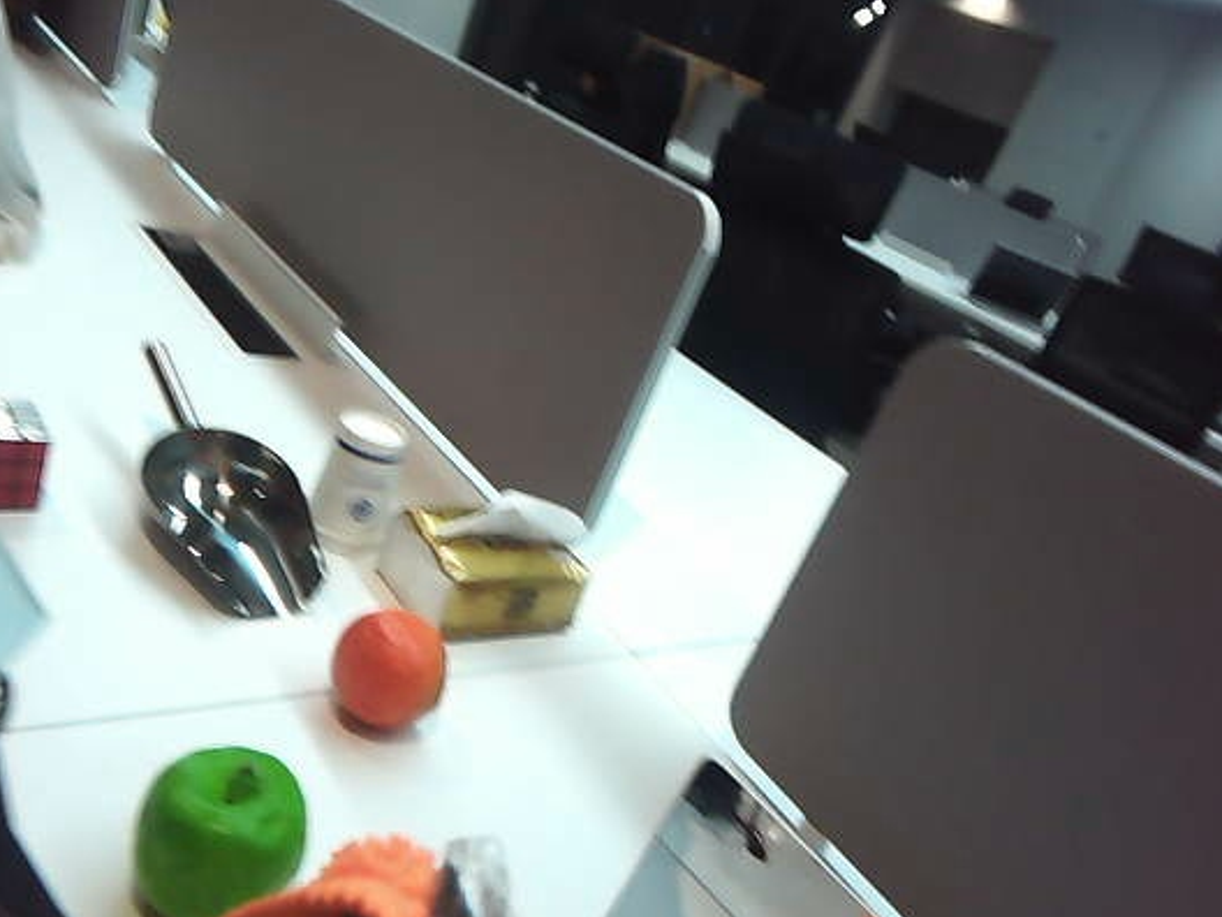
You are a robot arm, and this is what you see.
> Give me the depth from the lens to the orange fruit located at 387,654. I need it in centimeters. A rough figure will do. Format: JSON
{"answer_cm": 64}
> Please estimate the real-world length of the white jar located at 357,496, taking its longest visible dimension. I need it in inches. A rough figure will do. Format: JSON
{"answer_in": 4}
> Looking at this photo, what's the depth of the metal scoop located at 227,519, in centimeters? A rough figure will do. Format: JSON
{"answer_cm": 77}
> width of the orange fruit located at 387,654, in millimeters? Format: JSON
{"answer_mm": 70}
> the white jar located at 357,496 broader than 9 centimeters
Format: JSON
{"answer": false}
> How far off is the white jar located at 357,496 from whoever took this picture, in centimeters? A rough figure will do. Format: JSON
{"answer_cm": 83}
